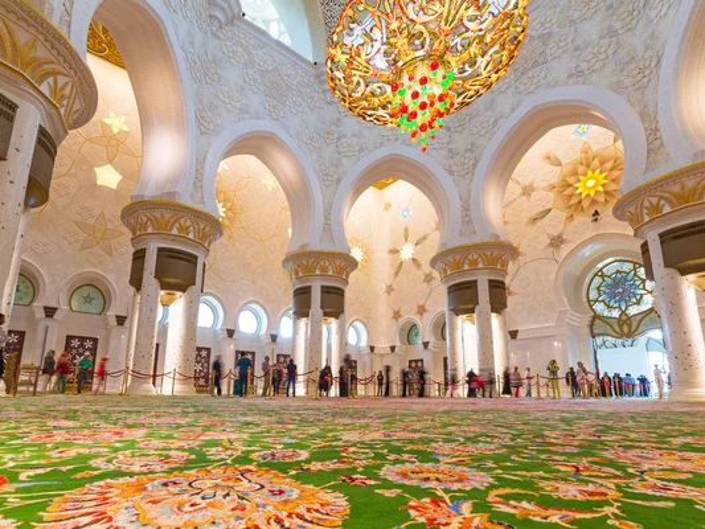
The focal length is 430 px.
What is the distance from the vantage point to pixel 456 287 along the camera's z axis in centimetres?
1101

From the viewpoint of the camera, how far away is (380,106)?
8810 mm

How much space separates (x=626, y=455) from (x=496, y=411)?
2.90m

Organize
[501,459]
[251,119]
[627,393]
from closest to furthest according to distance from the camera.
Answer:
[501,459] → [251,119] → [627,393]

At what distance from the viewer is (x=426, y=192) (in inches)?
510

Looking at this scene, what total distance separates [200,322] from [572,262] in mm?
11589

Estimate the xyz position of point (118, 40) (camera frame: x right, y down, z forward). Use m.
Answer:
(-4.56, -4.37, 8.49)

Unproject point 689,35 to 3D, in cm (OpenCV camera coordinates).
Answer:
(584, -397, 750)

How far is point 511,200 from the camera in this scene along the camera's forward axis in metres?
14.7

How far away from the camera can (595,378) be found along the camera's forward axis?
11477 millimetres

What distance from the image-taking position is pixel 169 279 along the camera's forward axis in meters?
8.28

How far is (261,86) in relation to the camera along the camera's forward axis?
11300 millimetres

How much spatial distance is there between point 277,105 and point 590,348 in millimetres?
11426

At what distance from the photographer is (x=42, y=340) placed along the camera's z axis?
1079cm

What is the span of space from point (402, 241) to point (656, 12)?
1124 centimetres

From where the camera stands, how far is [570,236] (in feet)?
43.5

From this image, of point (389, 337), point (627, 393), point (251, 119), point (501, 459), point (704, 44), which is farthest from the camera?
point (389, 337)

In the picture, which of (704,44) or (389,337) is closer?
(704,44)

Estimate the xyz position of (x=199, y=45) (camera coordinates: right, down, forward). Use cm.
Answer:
(-339, -485, 964)

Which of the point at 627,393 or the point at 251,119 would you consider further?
the point at 627,393

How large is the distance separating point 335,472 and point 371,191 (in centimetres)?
1821

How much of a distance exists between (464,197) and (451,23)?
15.9 feet

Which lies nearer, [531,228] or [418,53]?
[418,53]
